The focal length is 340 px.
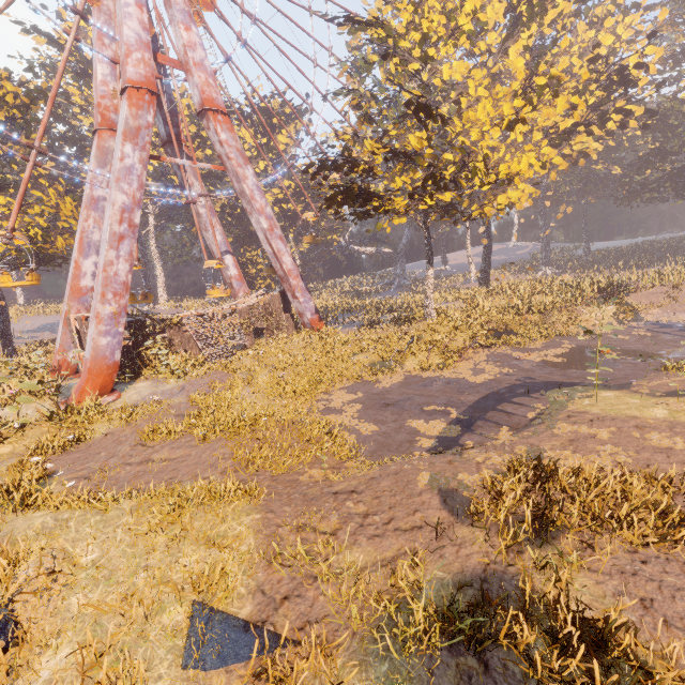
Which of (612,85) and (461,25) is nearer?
(461,25)

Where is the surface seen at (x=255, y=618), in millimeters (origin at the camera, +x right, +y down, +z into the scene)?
(-1214, 3835, 4766)

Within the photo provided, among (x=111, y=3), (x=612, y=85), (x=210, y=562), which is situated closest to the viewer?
(x=210, y=562)

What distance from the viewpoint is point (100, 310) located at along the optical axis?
647 inches

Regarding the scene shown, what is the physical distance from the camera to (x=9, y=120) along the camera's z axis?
23.5m

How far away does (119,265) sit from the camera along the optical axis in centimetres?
1694

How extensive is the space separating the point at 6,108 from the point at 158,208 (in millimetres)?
32878

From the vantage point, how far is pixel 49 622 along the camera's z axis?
4.94 meters

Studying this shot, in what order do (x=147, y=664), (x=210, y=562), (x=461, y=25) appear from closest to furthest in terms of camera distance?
(x=147, y=664)
(x=210, y=562)
(x=461, y=25)

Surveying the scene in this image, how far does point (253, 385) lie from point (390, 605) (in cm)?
1312

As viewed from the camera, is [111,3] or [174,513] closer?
[174,513]

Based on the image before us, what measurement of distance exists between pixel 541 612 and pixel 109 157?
96.4 ft

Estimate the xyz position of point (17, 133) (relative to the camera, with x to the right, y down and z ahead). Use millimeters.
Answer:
(-23548, -15168, 24828)

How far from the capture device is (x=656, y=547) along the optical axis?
5051mm

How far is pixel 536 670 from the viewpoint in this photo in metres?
3.79

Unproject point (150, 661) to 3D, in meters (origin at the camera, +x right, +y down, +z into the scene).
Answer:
(-2.41, 4.01, 4.30)

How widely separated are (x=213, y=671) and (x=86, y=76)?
60.1 meters

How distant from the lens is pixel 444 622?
14.5 feet

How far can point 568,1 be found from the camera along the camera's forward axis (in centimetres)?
3058

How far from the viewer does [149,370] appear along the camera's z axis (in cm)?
1958

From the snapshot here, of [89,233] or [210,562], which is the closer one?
[210,562]

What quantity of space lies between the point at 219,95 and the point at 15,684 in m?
26.4

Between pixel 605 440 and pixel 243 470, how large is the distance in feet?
29.3
